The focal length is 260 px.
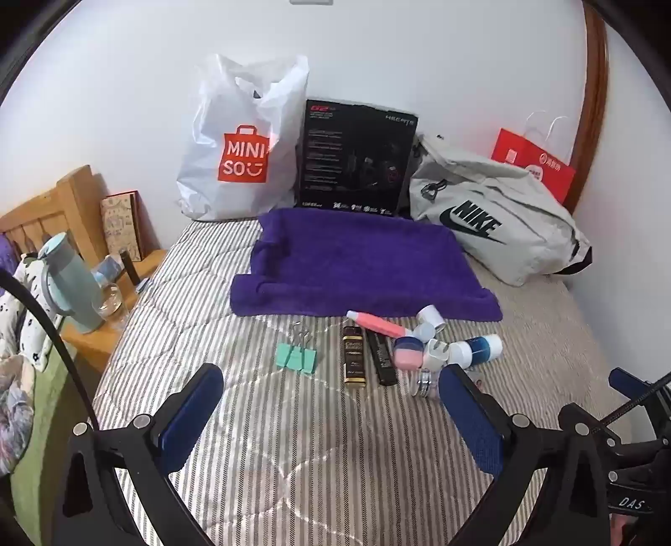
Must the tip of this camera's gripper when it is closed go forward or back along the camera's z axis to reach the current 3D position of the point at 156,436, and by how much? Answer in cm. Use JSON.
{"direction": "back", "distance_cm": 7.6}

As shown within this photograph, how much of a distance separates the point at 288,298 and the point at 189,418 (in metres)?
0.245

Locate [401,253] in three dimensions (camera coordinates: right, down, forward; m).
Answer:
(0.124, -0.069, 0.444)

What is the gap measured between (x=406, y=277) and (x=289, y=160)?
29.6 cm

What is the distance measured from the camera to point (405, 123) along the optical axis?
15.46 inches

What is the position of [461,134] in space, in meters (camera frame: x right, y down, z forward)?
(0.305, -0.367, 0.464)

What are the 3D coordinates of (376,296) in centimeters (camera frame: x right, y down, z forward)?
(5.6, 0.6, 31.7)

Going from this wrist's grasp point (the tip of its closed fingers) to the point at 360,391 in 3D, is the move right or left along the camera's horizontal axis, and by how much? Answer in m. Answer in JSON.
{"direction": "right", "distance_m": 0.032}

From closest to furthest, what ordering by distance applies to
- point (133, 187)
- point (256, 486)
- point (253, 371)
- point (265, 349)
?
point (256, 486) → point (253, 371) → point (265, 349) → point (133, 187)

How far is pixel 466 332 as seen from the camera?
333 mm

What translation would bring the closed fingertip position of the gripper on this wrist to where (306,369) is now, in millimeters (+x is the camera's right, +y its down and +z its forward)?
(-27, 50, 140)

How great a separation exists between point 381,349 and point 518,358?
223 mm

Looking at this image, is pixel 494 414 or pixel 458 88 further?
pixel 458 88

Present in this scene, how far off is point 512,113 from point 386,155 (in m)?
0.385

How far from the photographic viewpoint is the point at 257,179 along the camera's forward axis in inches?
15.88

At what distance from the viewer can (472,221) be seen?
1.394 feet

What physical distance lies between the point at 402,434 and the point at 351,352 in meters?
0.110

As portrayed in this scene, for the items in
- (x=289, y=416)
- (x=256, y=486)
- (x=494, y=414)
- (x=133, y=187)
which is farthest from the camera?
(x=133, y=187)

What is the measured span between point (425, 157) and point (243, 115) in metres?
0.346

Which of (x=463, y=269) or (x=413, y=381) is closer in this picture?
(x=413, y=381)

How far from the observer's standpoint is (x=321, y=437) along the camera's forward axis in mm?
222

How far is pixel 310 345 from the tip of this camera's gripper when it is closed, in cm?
17.4

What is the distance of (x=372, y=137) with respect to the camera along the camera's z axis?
41.6 centimetres

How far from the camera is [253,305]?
313 millimetres

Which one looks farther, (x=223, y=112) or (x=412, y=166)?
(x=412, y=166)

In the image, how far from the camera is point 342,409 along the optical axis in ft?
0.804

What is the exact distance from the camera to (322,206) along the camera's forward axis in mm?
521
